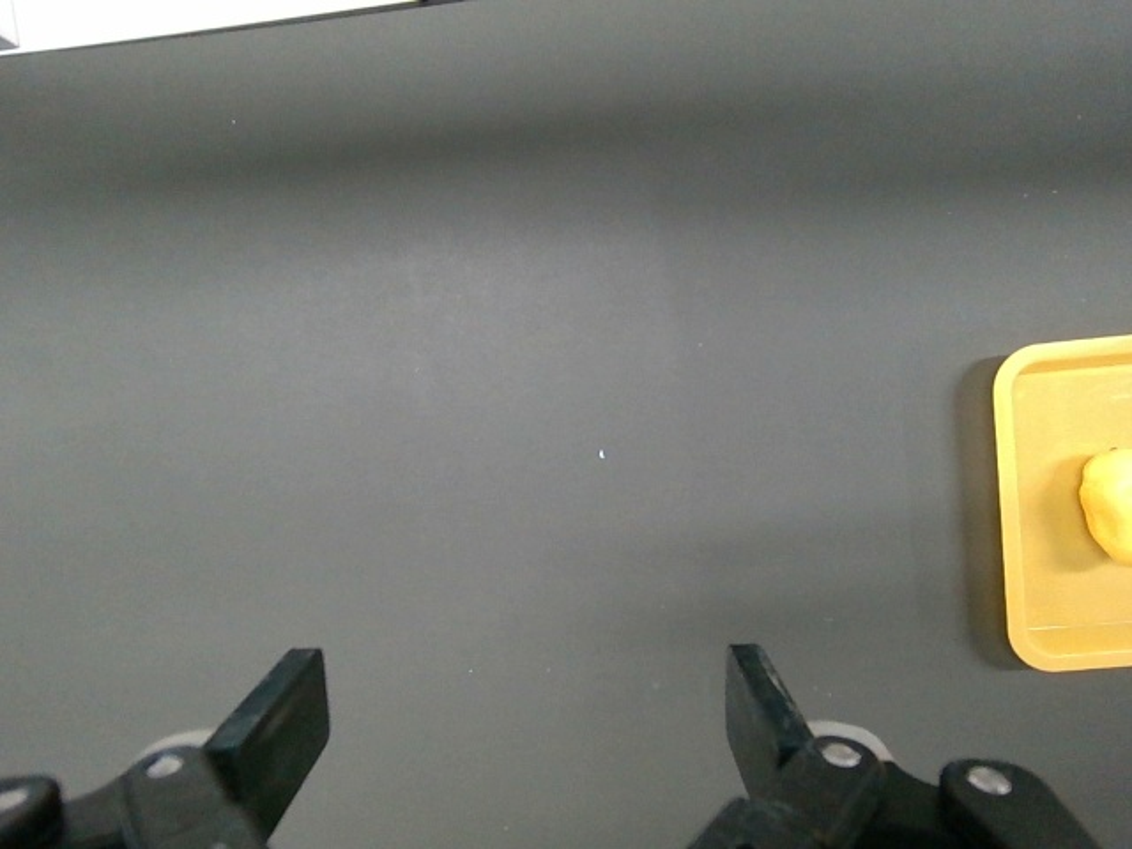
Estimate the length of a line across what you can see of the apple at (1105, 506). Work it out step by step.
Physical span ≈ 7.8 cm
Opposite edges: (1105, 451), (1105, 550)
Span in the image = 550 − 451 = 99 px
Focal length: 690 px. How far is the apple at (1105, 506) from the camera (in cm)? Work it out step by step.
Distance from the camera = focal length × physical span ÷ span in the image = 690 × 7.8 ÷ 99 = 54.4 cm
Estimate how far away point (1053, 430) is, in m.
0.56
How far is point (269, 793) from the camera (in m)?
0.12
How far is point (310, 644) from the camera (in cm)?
60.1
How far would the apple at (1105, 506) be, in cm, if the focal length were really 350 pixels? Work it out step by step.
Distance from the camera = focal length × physical span ÷ span in the image = 350 × 7.8 ÷ 99 = 27.6 cm
